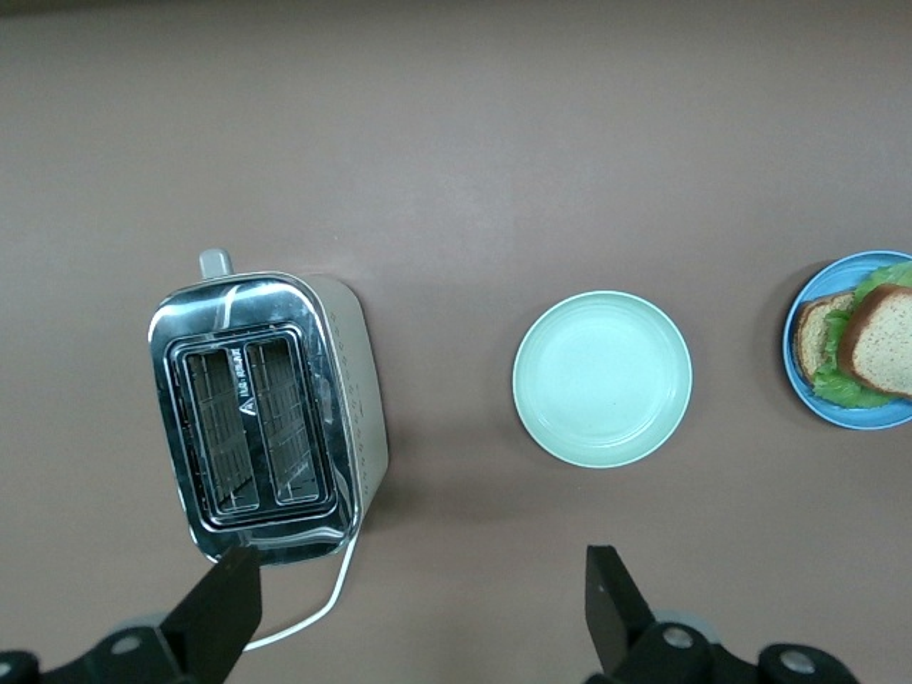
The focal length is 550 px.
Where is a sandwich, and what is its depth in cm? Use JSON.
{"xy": [852, 334], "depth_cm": 56.7}
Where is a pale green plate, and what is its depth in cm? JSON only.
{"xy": [603, 376], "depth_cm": 62.3}
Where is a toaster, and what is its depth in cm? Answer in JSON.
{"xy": [267, 385], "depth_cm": 47.1}
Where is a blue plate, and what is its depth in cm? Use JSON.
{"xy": [844, 274], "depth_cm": 60.5}
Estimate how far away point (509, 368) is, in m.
0.629
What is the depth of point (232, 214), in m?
0.615
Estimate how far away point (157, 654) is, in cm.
10.1
